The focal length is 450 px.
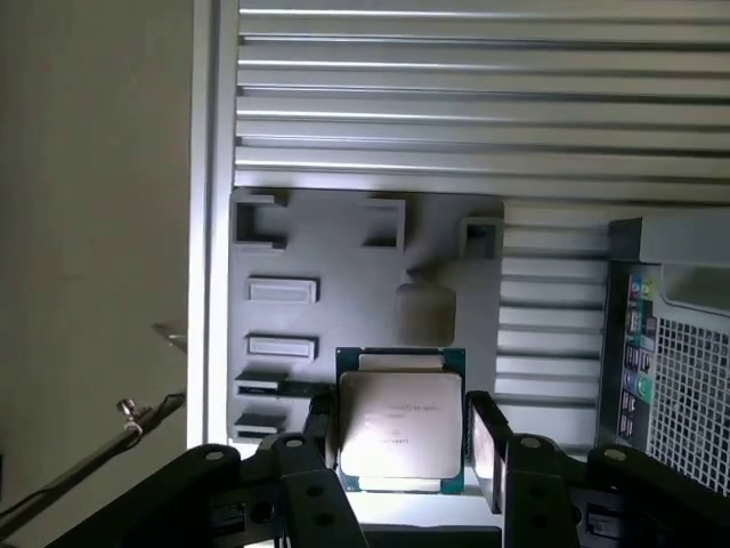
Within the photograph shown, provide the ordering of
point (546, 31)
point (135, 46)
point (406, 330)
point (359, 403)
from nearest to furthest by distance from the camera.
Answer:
point (359, 403) < point (406, 330) < point (546, 31) < point (135, 46)

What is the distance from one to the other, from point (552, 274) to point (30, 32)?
156.2 cm

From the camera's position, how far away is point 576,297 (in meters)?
0.35

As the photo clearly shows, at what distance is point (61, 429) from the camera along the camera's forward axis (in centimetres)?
128.7

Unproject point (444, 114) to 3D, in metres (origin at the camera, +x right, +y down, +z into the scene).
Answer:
(0.061, -0.126, 0.344)

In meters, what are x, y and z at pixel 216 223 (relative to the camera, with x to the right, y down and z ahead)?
(-0.121, -0.046, 0.366)

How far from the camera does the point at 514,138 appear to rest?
13.46 inches

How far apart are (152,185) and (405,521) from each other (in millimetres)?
1158

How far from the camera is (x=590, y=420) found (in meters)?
0.35

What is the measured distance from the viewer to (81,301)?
1.26 m

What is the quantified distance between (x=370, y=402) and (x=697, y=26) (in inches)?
15.51

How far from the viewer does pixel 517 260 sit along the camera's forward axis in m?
0.35

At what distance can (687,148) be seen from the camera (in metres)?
0.34

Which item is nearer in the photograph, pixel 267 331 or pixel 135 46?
pixel 267 331

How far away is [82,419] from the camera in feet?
4.20

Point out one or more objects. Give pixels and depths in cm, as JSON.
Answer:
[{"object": "cpu", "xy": [400, 402], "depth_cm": 14.8}, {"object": "grey holder fixture", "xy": [342, 264], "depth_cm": 34.8}]

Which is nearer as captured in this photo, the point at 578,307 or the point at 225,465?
the point at 225,465

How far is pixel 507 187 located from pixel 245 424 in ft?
0.89
